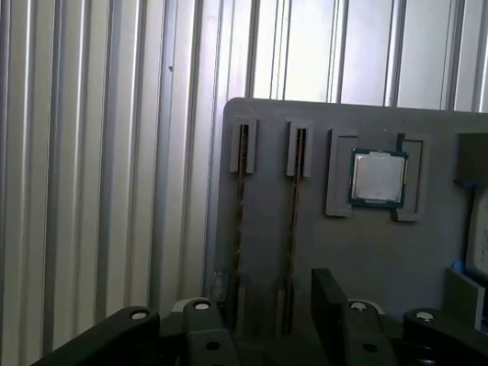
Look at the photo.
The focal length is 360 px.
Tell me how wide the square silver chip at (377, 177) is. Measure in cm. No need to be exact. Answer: 4 cm
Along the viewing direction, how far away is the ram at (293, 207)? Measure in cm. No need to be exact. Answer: 25 cm
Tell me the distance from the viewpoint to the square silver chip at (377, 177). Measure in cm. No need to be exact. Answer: 23 cm
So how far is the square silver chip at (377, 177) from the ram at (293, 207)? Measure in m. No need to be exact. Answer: 0.06 m
